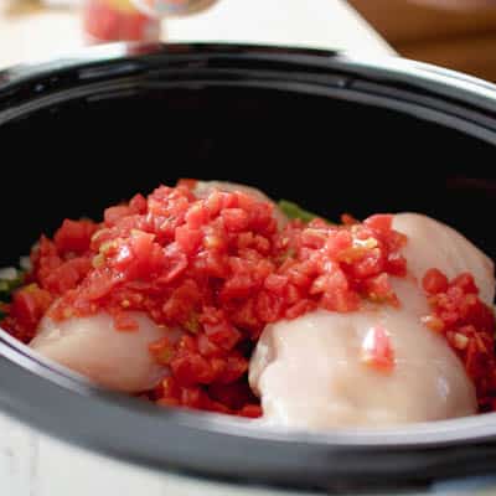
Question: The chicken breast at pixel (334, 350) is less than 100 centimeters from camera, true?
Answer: Yes

